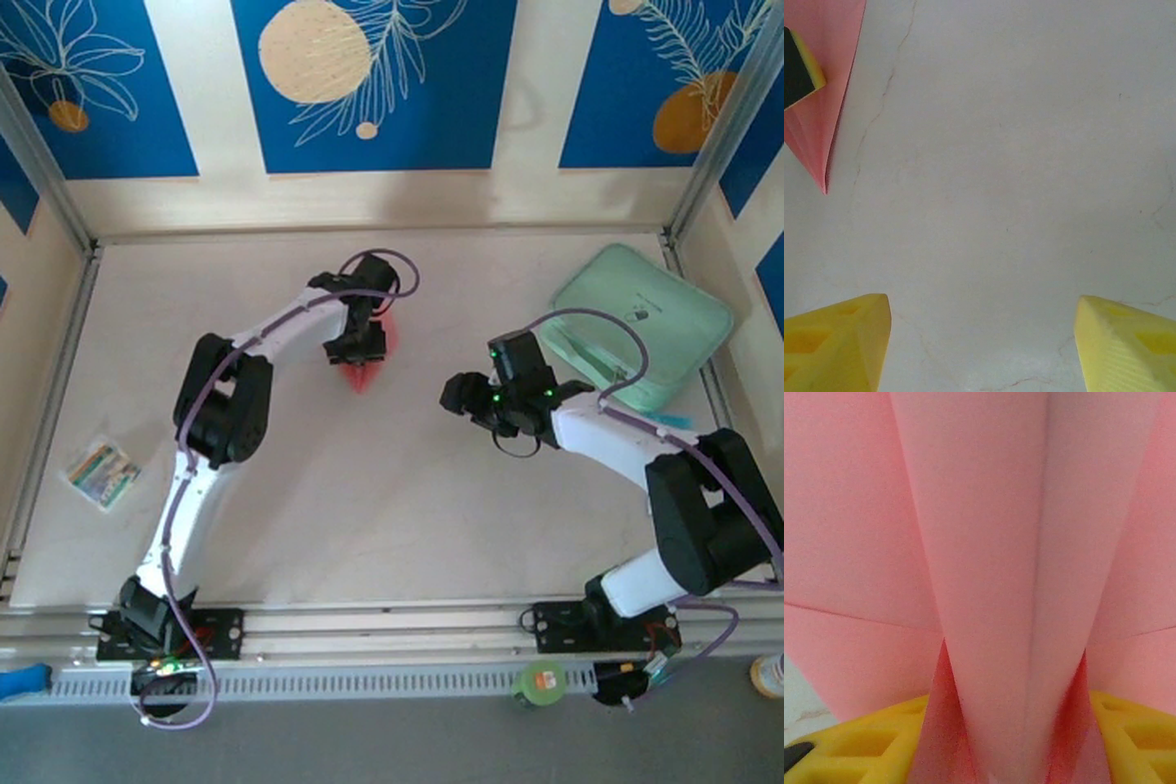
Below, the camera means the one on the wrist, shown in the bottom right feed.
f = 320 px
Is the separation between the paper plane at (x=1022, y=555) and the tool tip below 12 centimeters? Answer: Yes.
